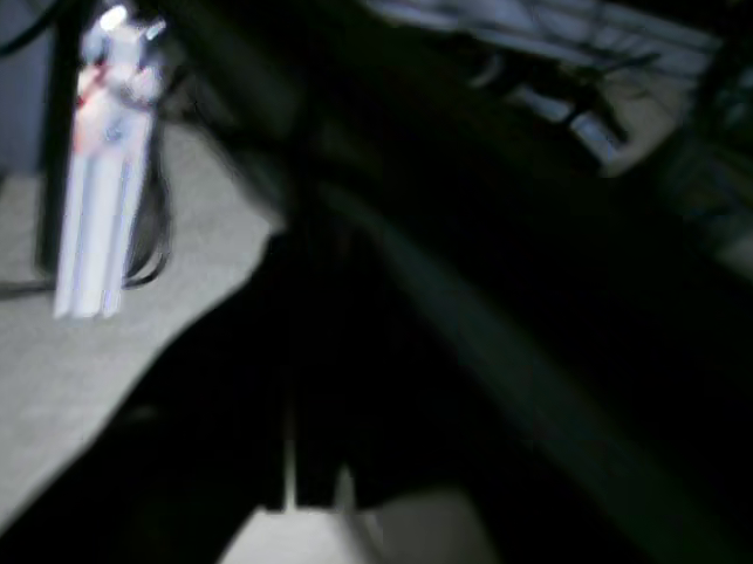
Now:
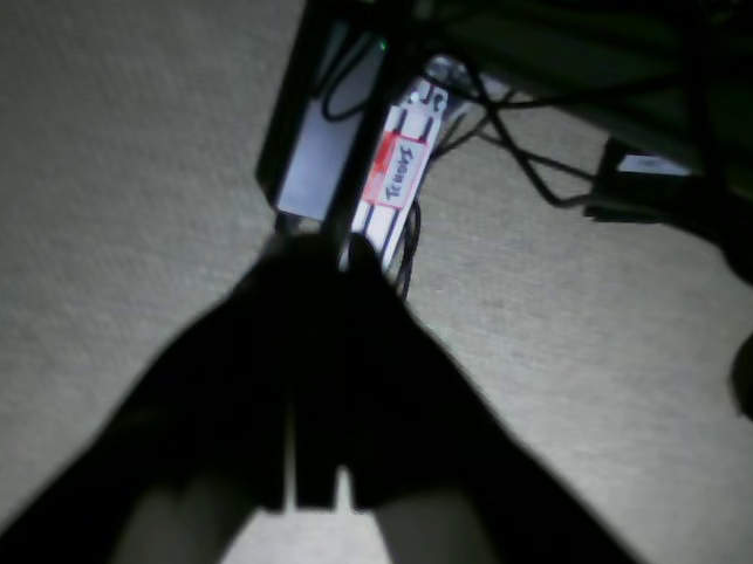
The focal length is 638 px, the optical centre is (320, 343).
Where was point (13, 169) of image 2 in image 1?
out of view
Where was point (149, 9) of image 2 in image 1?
out of view
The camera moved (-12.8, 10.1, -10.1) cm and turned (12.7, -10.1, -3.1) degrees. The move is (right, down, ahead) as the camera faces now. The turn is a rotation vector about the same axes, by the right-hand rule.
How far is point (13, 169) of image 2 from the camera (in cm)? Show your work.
In image 1: out of view, so can't triangulate
Estimated depth ≈ 71.5 cm
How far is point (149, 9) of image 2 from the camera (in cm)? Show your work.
In image 1: out of view, so can't triangulate
Estimated depth ≈ 66.6 cm
